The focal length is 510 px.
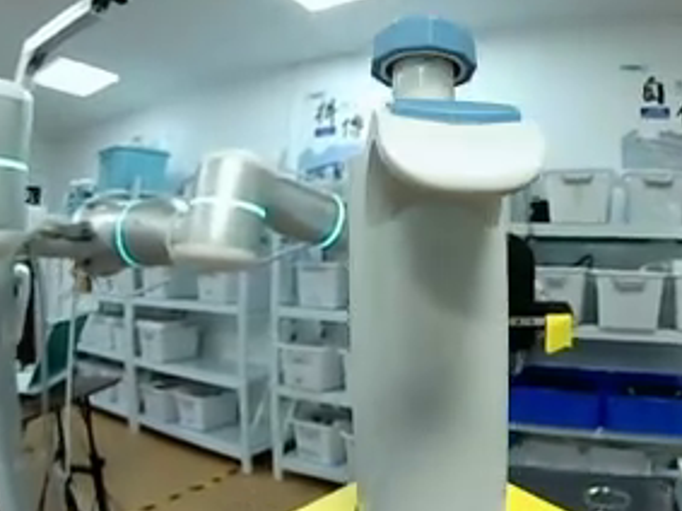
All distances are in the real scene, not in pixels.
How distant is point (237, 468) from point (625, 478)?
2.452m

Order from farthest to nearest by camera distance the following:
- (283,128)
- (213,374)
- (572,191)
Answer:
(283,128) → (213,374) → (572,191)

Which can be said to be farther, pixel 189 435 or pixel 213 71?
pixel 213 71

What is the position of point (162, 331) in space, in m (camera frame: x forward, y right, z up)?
(3.189, -1.188, -0.469)

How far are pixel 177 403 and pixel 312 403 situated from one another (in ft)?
3.258

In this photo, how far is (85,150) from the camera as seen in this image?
4856 mm

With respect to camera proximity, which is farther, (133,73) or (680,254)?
(133,73)

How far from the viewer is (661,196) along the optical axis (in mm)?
1754

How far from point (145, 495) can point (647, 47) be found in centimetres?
357.8

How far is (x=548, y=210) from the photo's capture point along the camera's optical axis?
2157 millimetres

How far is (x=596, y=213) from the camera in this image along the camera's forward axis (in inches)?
74.15

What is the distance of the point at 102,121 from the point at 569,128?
4.358 metres

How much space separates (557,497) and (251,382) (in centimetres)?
246.9

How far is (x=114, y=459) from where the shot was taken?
9.159 ft

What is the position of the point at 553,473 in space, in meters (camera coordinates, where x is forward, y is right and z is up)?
(0.848, 0.397, -0.418)

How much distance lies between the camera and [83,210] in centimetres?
91.3

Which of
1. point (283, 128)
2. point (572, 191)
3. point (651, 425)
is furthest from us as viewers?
point (283, 128)

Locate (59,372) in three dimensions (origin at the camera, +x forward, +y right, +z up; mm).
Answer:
(1639, -1060, -393)

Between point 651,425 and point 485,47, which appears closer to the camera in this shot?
point 651,425

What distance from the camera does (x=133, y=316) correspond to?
3.456 metres

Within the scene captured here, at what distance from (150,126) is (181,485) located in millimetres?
3063

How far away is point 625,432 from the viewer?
168.1 cm

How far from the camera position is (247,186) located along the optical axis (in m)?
0.758
